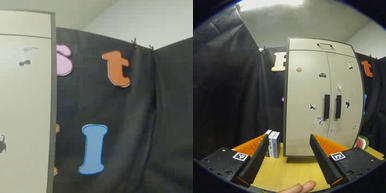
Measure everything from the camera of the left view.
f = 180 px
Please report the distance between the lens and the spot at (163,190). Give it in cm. 90.9 cm
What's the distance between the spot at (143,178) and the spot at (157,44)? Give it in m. 1.125 m
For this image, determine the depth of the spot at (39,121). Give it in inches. 18.1 in
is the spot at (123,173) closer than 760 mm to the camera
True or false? false
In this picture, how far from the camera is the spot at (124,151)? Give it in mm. 999 mm
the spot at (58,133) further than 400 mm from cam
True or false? true
